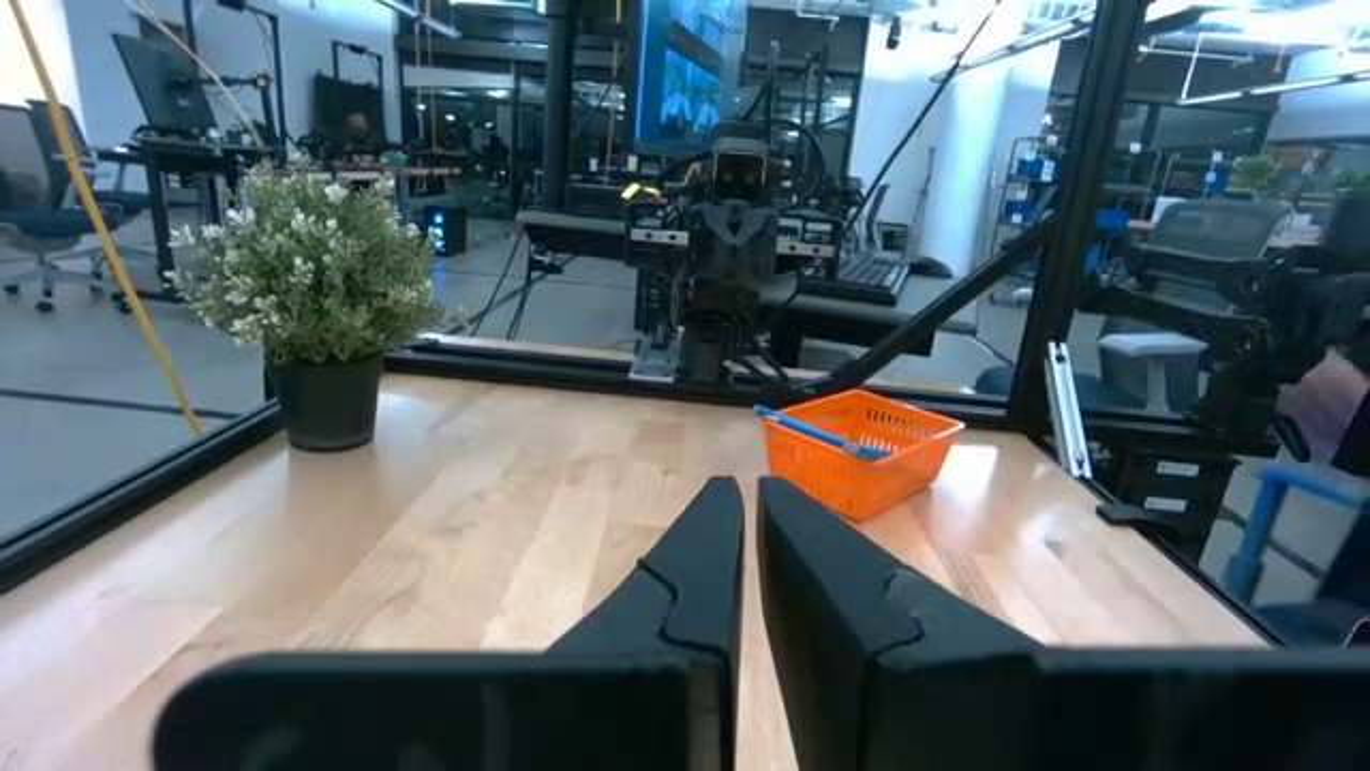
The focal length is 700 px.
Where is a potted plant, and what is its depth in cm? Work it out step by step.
Location: (311, 281)
Edge pixels: (259, 344), (415, 227)
Apparent span = sqrt((415 - 259)^2 + (344 - 227)^2) = 195 px
Real span ≈ 14.1 cm
Distance = focal length * real span / apparent span = 700 * 14.1 / 195 = 50.6 cm
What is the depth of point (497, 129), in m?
4.622
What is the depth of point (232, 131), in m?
3.707
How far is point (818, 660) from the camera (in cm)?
7.5
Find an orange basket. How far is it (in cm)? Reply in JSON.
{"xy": [859, 485], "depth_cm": 52.0}
